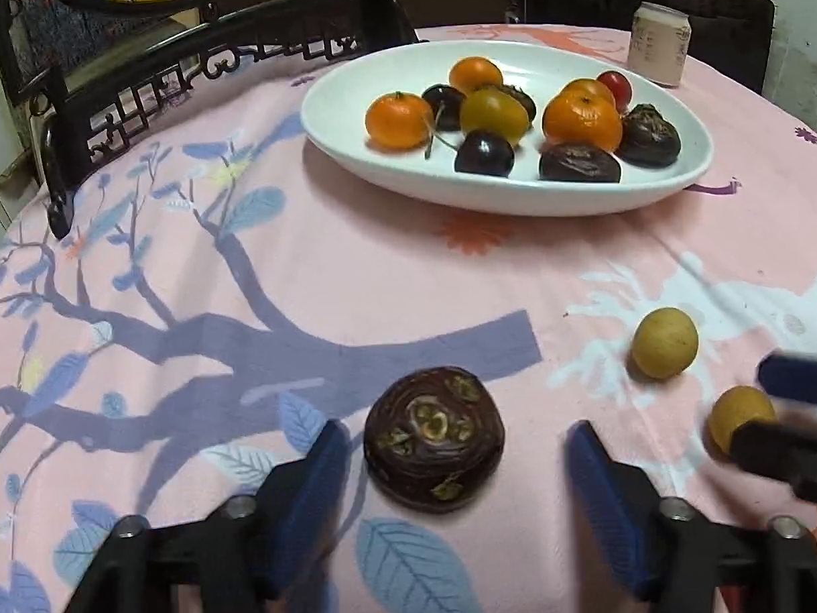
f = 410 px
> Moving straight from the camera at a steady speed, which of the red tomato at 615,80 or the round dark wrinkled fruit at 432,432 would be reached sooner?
The round dark wrinkled fruit.
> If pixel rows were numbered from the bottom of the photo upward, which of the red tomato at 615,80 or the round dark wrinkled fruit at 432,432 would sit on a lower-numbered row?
The round dark wrinkled fruit.
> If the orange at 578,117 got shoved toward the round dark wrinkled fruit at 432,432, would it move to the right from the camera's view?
No.
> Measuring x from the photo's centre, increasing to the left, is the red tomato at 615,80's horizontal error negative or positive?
Negative.
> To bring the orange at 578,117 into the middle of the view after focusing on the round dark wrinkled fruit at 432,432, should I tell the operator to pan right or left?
Right.
